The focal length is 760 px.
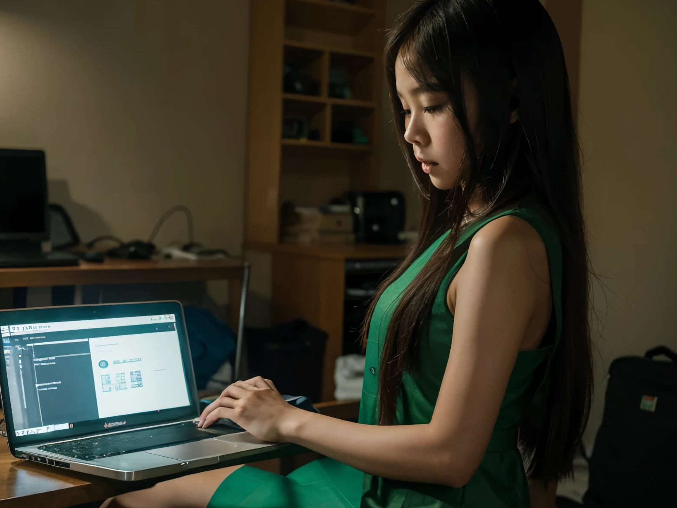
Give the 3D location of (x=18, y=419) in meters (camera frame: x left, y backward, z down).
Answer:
(0.51, -1.18, 0.26)

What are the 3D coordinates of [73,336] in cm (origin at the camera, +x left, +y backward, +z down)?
(46, -129, 14)

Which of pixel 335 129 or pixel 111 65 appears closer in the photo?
pixel 111 65

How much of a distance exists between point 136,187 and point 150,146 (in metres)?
0.20

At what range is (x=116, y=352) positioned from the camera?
1.33 m

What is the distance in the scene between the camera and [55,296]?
8.69 ft

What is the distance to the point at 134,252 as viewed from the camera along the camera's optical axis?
2643 millimetres

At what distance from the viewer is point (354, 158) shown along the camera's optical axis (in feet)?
13.5

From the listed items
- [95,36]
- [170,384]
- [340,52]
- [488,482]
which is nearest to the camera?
[488,482]

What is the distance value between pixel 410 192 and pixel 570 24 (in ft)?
4.12

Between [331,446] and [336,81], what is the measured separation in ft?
10.4

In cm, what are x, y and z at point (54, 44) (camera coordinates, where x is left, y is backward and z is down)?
(113, -298, -83)

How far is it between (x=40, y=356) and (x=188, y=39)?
2.46 m

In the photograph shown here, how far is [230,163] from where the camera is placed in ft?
11.8

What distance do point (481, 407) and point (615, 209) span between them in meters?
2.46

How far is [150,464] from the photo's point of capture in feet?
3.48

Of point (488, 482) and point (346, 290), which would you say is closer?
point (488, 482)

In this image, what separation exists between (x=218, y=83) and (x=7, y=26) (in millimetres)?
975

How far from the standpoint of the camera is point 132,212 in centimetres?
325

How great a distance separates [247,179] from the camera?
3.66m

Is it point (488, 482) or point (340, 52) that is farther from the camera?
point (340, 52)

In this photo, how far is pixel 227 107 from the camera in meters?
3.57

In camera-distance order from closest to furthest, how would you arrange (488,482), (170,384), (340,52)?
(488,482) < (170,384) < (340,52)
